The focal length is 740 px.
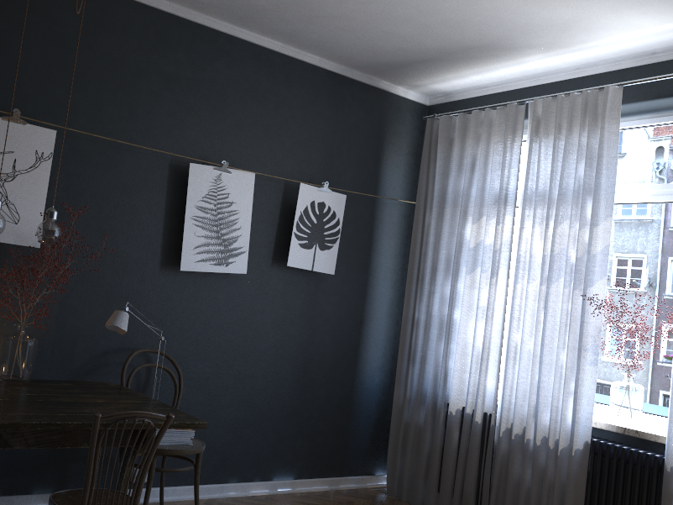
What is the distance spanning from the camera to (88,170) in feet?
13.9

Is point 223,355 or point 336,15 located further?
point 223,355

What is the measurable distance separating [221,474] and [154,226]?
5.44 ft

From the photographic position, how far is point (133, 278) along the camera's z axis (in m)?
4.42

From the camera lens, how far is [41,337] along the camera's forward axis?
4.10m

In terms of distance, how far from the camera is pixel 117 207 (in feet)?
14.3

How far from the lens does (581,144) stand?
4448 millimetres

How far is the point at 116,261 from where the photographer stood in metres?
4.35

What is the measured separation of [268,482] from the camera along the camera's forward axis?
197 inches

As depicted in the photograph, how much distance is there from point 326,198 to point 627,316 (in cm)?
207

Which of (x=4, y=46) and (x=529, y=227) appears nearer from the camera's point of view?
(x=4, y=46)

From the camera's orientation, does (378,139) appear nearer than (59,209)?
No

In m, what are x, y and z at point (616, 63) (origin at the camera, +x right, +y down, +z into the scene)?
(1.71, -1.16, 4.55)

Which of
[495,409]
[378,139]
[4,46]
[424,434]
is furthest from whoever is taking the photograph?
[378,139]

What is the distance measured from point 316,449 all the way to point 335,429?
0.66 ft

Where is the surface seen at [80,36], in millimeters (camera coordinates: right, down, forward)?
(-1449, -1223, 4193)

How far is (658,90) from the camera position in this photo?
433 cm

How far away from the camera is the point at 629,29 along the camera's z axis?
4075 millimetres

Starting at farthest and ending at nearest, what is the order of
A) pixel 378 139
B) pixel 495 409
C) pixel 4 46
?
pixel 378 139, pixel 495 409, pixel 4 46

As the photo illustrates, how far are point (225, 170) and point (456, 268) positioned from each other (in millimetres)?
1713

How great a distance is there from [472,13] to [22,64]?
8.13 ft

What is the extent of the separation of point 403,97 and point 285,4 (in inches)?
64.3

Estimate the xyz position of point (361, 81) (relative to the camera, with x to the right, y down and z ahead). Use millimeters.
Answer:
(182, -1250, 5445)
